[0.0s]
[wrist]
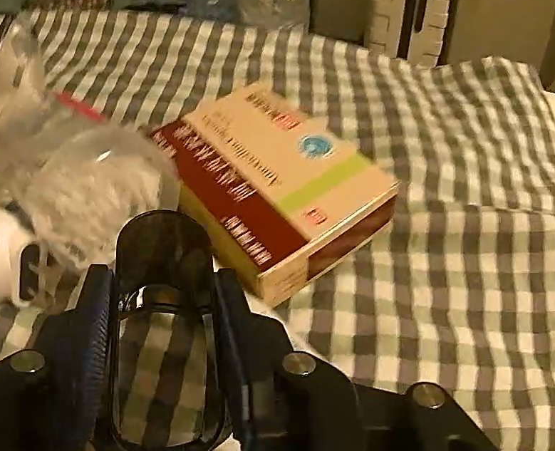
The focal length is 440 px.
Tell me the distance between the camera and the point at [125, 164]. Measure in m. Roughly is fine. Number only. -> 0.17
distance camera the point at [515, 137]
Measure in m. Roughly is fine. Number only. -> 0.26
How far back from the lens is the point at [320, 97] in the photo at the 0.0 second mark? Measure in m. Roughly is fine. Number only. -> 0.28
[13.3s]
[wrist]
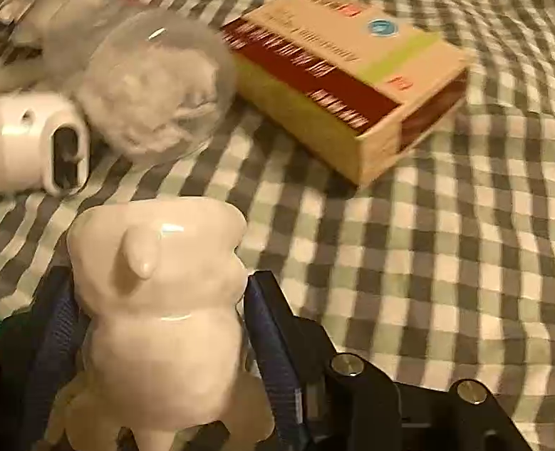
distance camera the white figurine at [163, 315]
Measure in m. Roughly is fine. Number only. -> 0.09
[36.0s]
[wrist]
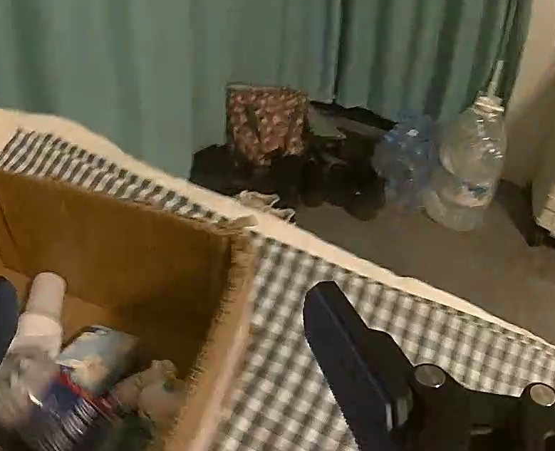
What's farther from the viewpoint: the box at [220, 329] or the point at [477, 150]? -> point at [477, 150]
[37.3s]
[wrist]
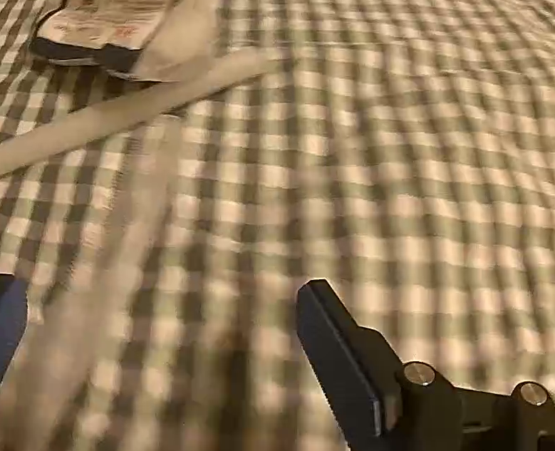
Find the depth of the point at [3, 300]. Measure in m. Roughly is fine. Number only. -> 0.09
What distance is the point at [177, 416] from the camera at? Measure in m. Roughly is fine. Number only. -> 0.13
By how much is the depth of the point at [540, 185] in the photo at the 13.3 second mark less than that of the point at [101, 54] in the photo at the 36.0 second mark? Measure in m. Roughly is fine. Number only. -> 0.68
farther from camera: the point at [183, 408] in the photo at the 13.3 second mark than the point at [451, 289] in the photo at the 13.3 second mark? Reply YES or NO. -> NO.
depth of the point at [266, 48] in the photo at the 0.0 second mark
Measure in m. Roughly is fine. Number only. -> 0.31
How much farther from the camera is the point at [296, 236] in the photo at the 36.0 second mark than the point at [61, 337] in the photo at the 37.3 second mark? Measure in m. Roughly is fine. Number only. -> 0.34
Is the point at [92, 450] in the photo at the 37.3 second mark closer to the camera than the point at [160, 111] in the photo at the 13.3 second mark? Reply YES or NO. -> YES.
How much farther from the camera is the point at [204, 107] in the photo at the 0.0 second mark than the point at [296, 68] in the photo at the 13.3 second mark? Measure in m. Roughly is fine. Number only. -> 0.05
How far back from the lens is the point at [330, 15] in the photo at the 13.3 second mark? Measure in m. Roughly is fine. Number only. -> 0.19
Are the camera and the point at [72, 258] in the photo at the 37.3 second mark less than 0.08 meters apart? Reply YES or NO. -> NO.
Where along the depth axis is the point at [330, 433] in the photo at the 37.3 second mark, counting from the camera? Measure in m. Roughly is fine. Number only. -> 0.13
